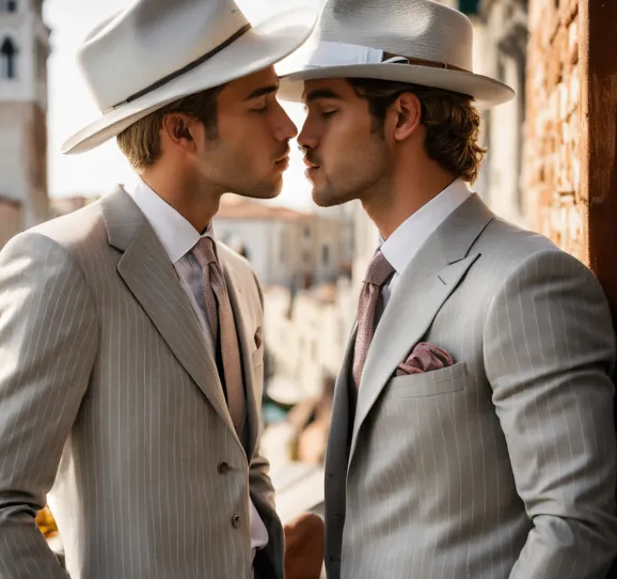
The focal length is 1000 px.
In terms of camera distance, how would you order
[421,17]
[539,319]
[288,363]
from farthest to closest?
[288,363], [421,17], [539,319]

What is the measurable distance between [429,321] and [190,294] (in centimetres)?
51

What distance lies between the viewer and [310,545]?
2582 mm

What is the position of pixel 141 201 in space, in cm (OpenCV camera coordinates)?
(-33, -17, 196)

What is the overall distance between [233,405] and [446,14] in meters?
0.84

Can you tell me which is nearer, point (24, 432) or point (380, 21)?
point (24, 432)

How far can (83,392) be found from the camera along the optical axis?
166cm

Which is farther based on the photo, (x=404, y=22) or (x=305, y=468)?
(x=305, y=468)

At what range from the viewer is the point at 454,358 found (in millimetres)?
1644

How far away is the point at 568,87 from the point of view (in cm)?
217

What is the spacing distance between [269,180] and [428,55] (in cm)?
40

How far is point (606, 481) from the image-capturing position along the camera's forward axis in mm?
1504

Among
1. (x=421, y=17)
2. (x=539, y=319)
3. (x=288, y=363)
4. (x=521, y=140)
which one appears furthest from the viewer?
(x=288, y=363)

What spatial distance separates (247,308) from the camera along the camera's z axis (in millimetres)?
2169

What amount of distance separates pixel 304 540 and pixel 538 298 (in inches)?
49.3

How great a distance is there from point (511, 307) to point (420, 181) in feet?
1.43

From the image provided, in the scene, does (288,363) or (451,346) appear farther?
(288,363)

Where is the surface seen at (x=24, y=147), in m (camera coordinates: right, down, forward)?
(-13.97, -6.94, 49.08)

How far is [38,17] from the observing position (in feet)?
177

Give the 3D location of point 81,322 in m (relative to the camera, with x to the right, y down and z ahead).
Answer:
(-0.38, 0.05, 1.65)

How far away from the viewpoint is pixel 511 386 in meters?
1.53

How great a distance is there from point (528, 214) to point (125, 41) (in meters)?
2.22

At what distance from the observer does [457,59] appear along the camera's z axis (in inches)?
75.7
